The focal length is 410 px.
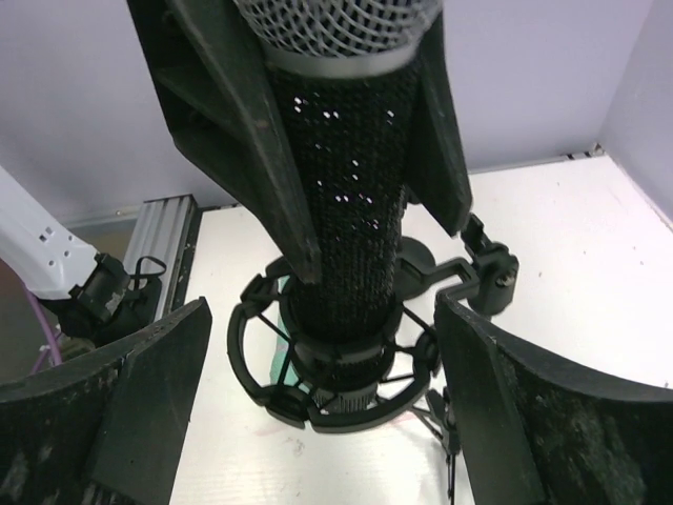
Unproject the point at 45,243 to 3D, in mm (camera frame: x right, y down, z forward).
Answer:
(-303, -12, 422)

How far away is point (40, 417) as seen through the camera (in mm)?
65

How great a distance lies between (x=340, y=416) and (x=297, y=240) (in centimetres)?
8.7

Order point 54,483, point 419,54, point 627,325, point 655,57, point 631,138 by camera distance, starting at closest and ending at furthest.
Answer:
point 54,483, point 419,54, point 627,325, point 655,57, point 631,138

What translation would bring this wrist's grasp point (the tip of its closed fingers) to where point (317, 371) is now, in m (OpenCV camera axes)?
(-0.003, 0.030, 0.024)

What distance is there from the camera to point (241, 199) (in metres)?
0.124

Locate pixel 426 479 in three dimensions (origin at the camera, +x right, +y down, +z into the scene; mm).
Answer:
(88, 227, 415)

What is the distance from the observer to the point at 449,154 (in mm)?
107

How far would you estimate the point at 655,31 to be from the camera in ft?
1.889

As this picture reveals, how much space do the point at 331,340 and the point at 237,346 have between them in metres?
0.048

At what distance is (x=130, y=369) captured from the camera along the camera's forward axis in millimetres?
93

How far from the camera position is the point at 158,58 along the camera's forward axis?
12.4cm

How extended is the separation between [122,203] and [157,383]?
764 mm

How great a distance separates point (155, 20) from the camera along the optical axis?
0.116 meters

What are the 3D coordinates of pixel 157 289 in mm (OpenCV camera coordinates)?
(-272, 52, 614)

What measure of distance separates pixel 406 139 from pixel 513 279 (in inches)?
4.61

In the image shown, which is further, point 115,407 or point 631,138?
point 631,138

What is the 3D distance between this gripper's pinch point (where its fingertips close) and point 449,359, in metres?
0.047

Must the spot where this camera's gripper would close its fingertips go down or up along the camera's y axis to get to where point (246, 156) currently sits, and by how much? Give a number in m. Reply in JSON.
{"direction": "up", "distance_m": 0.045}

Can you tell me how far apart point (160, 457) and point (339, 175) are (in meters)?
0.088

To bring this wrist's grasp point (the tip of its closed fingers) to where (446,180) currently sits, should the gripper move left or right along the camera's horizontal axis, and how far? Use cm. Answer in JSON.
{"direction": "right", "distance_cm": 3.4}

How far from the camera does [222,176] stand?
12.9 centimetres

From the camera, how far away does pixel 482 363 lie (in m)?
0.104

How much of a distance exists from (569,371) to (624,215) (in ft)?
2.124

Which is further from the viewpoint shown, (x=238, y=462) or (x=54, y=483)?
(x=238, y=462)

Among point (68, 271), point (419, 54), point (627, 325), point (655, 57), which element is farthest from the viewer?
point (655, 57)

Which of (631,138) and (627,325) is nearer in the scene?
(627,325)
